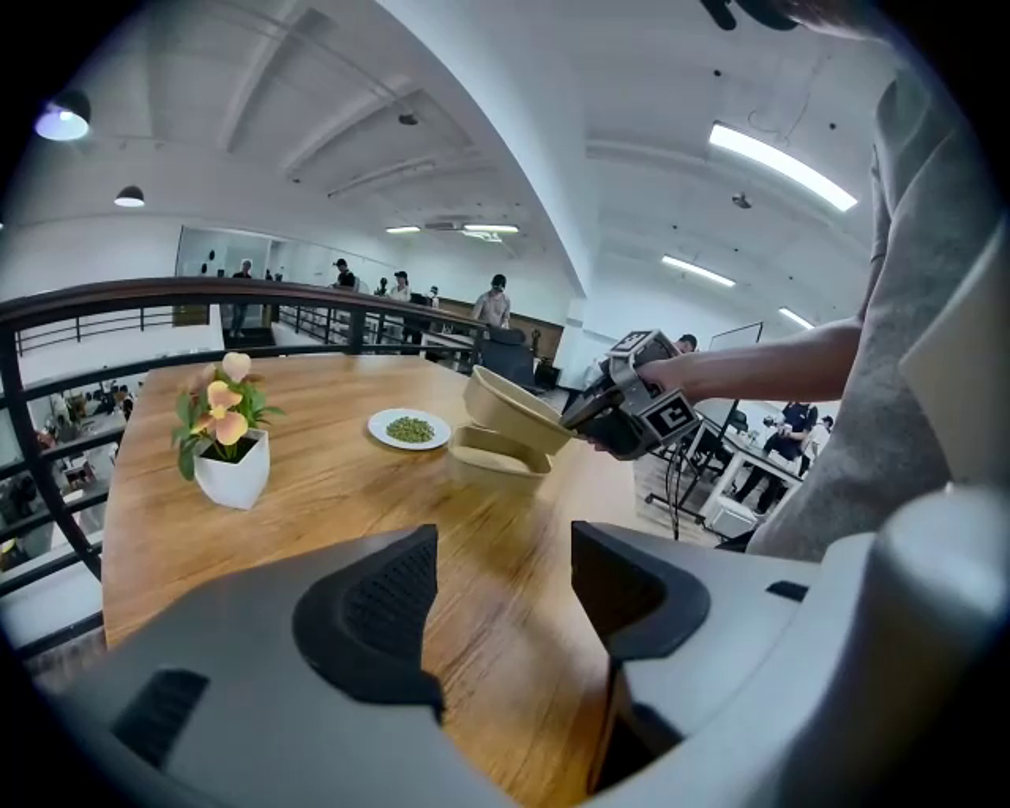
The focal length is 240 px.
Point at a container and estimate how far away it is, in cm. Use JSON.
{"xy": [499, 404], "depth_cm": 31.0}
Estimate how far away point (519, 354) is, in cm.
177.6
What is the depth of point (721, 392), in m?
0.220
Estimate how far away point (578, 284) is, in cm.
379.4
